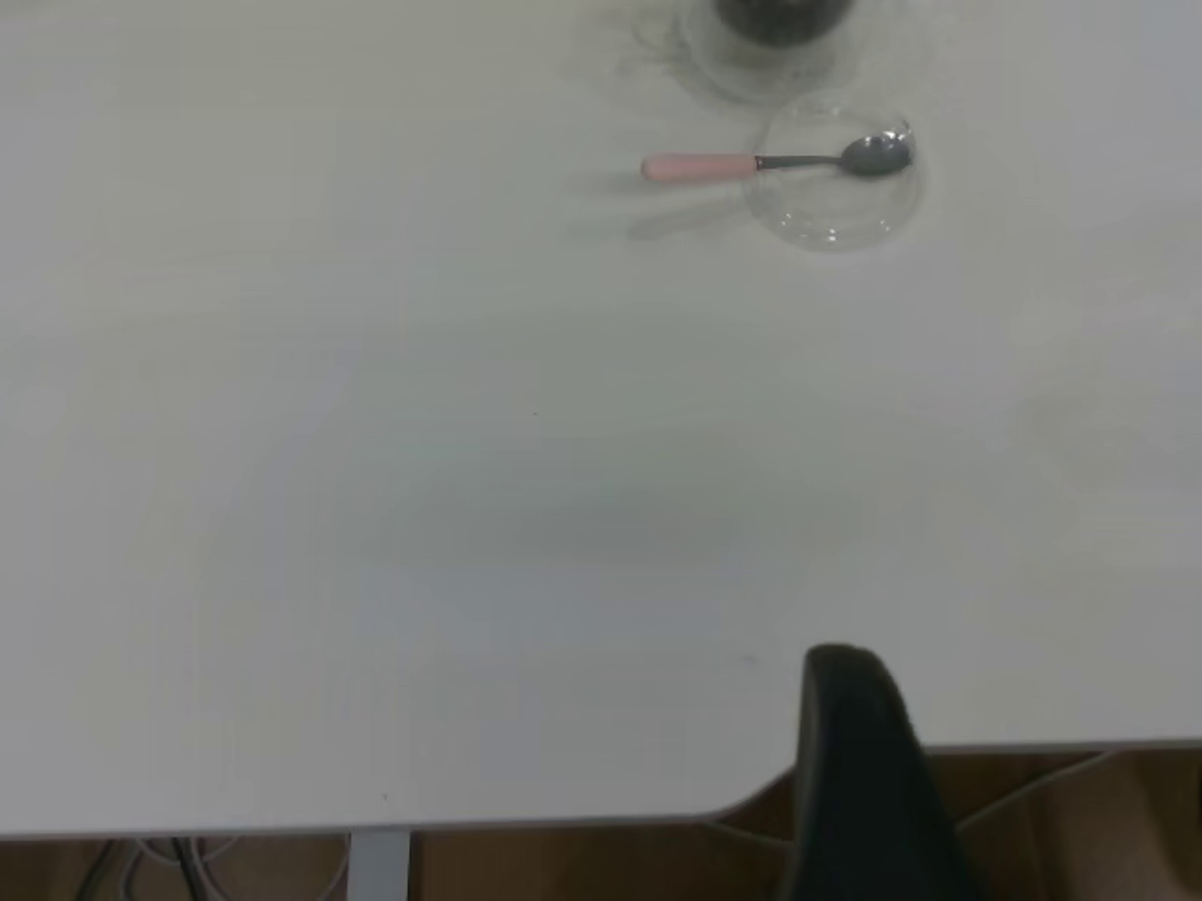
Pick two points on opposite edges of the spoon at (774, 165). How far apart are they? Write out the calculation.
Real span ≈ 12.9 cm
Opposite edges: (649, 178), (911, 151)
Apparent span = √((911 − 649)² + (178 − 151)²) = 263 px
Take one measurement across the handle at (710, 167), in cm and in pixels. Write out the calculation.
Real span ≈ 5.7 cm
Opposite edges: (641, 167), (757, 167)
Apparent span = 757 − 641 = 116 px
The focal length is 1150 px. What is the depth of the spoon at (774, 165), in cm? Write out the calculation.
Distance from the camera = focal length × real span ÷ apparent span = 1150 × 12.9 ÷ 263 = 56.4 cm
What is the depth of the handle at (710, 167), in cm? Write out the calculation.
Distance from the camera = focal length × real span ÷ apparent span = 1150 × 5.7 ÷ 116 = 56.5 cm
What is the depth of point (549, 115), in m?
0.584
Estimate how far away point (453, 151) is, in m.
0.574
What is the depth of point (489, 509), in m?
0.489
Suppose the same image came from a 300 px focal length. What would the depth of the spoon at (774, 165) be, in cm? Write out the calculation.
Distance from the camera = focal length × real span ÷ apparent span = 300 × 12.9 ÷ 263 = 14.7 cm
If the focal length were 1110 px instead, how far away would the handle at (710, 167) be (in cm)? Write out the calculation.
Distance from the camera = focal length × real span ÷ apparent span = 1110 × 5.7 ÷ 116 = 54.5 cm
